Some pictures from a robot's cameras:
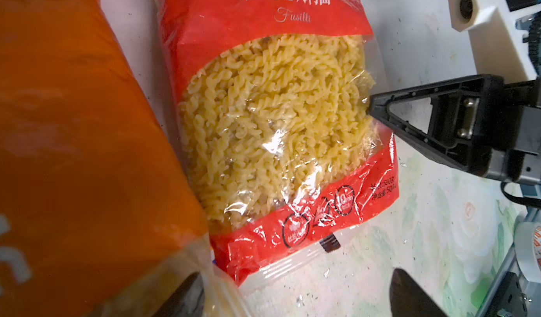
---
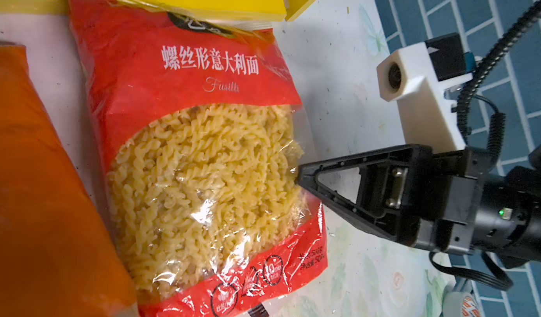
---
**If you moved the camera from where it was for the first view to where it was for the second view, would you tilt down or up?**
Up

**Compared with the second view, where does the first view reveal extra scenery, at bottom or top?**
Bottom

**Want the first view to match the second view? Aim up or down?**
Up

